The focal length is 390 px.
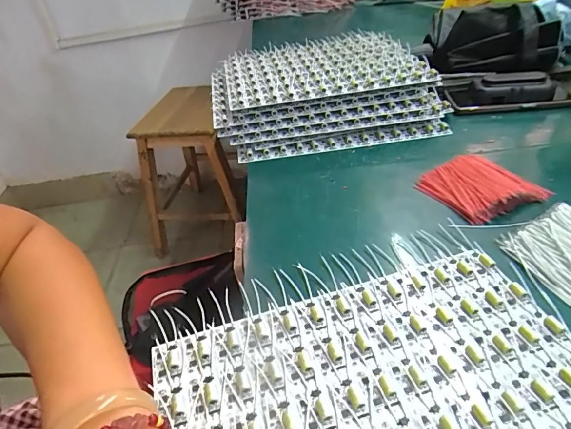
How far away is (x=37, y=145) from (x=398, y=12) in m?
1.485

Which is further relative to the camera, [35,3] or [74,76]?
[74,76]

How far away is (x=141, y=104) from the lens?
1522 mm

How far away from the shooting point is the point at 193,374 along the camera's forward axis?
27.9cm

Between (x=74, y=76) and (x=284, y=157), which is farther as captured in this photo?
(x=74, y=76)

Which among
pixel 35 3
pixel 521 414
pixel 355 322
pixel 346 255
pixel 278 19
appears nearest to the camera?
pixel 521 414

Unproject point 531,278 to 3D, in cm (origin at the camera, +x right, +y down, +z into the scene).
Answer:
(20.5, 5.4, 32.2)

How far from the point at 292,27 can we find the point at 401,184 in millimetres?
855

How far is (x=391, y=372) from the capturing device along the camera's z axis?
26.8 centimetres

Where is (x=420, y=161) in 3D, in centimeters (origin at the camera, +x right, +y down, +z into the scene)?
(16.5, -6.5, 47.5)

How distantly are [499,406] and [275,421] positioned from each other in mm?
142

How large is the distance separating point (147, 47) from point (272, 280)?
4.307ft

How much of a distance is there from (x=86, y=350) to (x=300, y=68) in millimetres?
498

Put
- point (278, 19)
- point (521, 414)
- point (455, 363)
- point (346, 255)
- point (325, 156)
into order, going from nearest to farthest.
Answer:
point (521, 414) → point (455, 363) → point (346, 255) → point (325, 156) → point (278, 19)

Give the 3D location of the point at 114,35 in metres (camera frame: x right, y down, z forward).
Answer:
(-0.615, -0.641, 1.388)

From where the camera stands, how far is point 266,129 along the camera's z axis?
52.0cm

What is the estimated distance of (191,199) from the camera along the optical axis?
5.795 feet

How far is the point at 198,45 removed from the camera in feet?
4.074

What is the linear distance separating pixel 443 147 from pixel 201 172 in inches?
50.87

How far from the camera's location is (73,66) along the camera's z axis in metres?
1.469

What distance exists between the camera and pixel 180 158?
1.652 meters

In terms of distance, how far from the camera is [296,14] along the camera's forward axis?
108.8 centimetres

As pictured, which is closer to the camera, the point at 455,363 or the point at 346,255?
the point at 455,363
